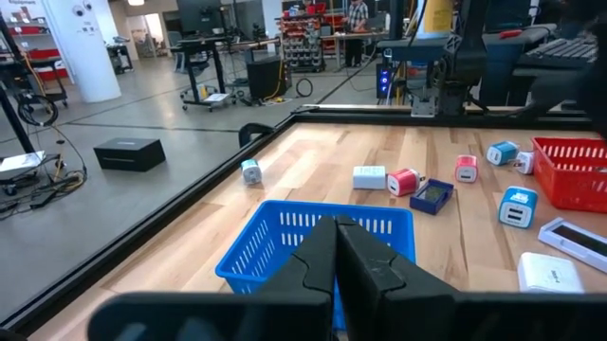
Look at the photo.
<question>Farther one, the spot at pixel <411, 282> or the spot at pixel <499, 74>?</question>
<answer>The spot at pixel <499, 74> is deeper.</answer>
<question>I want to know how far the spot at pixel <348, 111> is from the camera. Give it in metres.</question>
<answer>It's about 0.786 metres away.</answer>
<question>Does the camera see the spot at pixel <144, 187> from a shorter distance than the spot at pixel <266, 134>?</question>
<answer>Nope</answer>
<question>How far is the spot at pixel <369, 24> from me, looking through this camera? Give it in metres.</question>
<answer>4.416 metres from the camera.</answer>
